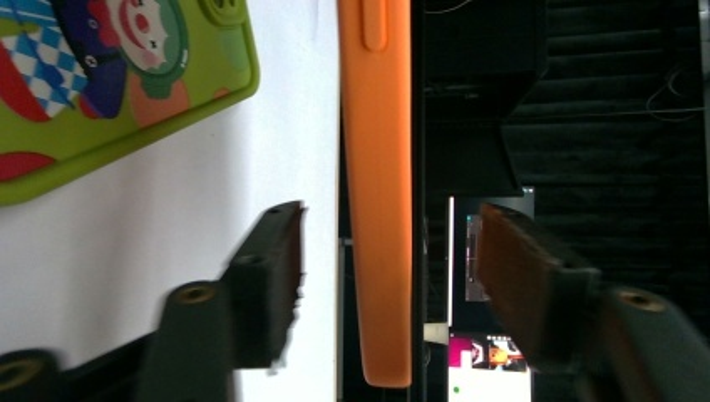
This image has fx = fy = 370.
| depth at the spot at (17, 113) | 3.2 in. |
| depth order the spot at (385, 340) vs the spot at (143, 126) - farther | The spot at (143, 126). |
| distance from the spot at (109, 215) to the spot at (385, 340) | 3.9 in. |
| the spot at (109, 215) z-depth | 4.7 in. |
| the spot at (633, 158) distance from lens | 72.5 in. |
